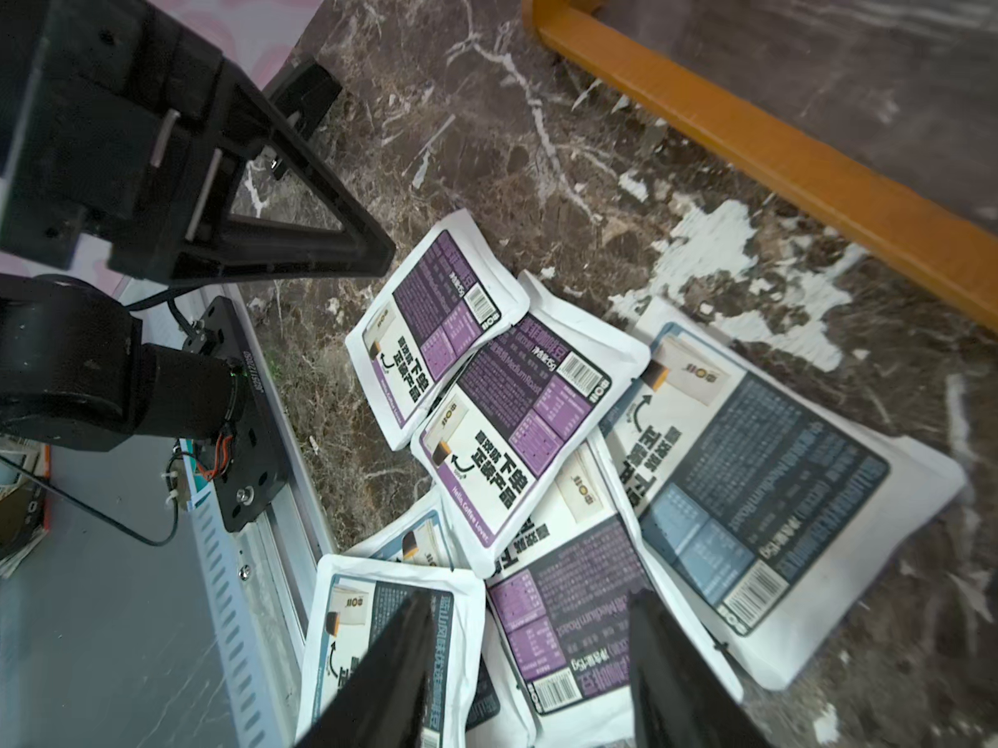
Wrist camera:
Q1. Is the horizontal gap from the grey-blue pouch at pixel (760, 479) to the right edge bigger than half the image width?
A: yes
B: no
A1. B

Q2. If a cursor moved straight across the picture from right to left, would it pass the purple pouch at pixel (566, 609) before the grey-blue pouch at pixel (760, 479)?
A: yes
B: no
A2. B

